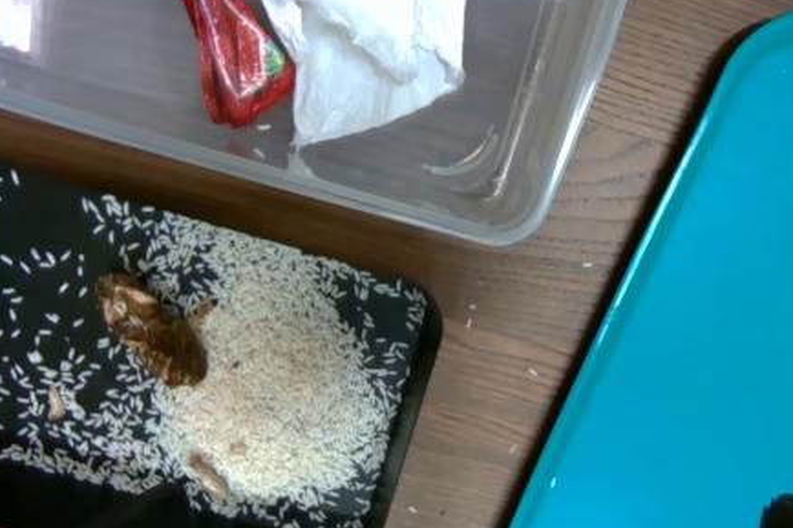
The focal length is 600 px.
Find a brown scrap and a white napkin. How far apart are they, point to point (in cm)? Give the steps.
Brown scrap: at (147, 326), depth ≈ 30.5 cm
White napkin: at (366, 28), depth ≈ 26.4 cm
Difference in the image plane ≈ 18.1 cm
Depth difference = 30.5 − 26.4 = 4.1 cm
Distance = √(difference in the image plane² + depth difference²) = √(18.1² + 4.1²) = 18.6 cm
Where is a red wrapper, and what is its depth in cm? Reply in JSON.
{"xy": [249, 73], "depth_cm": 27.7}
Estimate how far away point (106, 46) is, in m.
0.29
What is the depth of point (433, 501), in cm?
35.5
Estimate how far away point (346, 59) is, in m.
0.27
